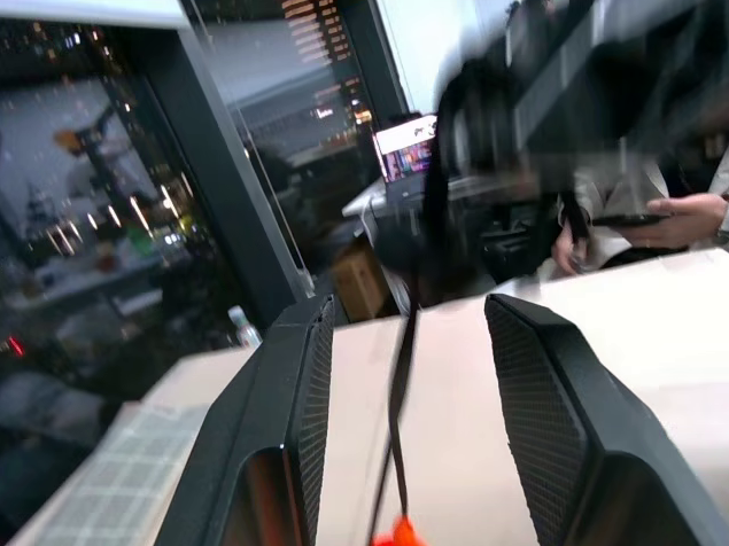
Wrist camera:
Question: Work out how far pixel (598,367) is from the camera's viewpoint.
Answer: 0.070 m

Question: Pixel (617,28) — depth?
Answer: 0.086 m

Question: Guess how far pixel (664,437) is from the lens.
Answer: 0.061 m

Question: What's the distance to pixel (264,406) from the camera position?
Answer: 0.066 m

